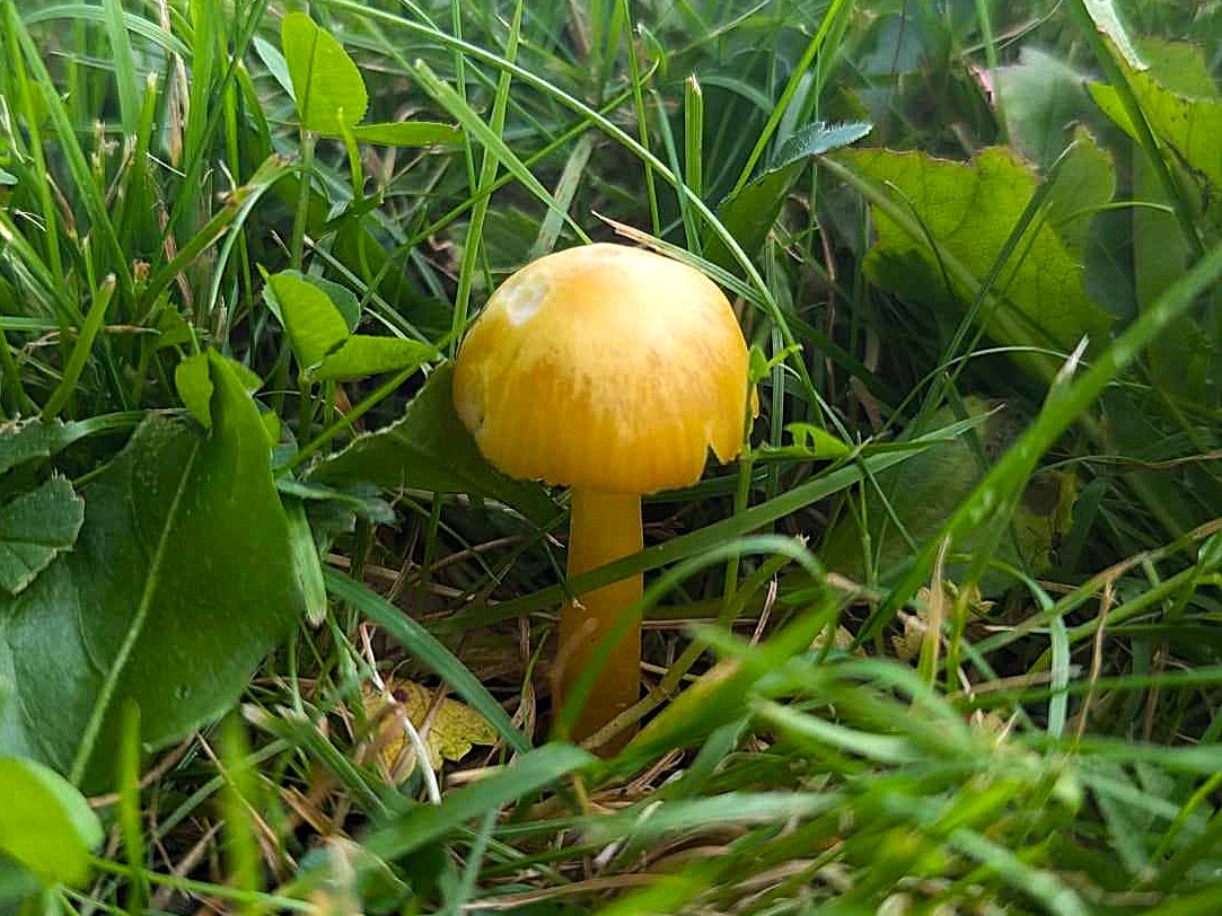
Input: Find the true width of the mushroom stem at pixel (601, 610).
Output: 0.9 cm
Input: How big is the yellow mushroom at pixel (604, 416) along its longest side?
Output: 5.1 cm
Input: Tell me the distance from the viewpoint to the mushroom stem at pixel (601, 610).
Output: 20.7 cm
